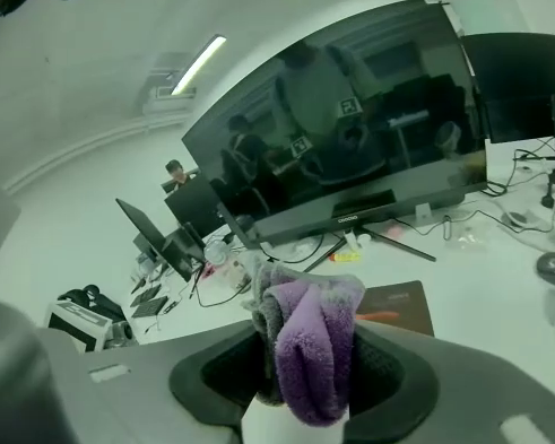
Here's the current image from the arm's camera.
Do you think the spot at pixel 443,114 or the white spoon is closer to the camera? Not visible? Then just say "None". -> None
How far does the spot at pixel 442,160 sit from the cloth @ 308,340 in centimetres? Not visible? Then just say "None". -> The direct distance between the cloth @ 308,340 and the spot at pixel 442,160 works out to 36.4cm.
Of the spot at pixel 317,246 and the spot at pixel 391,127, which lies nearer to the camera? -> Of the spot at pixel 317,246 and the spot at pixel 391,127, the lower depth value goes to the spot at pixel 391,127.
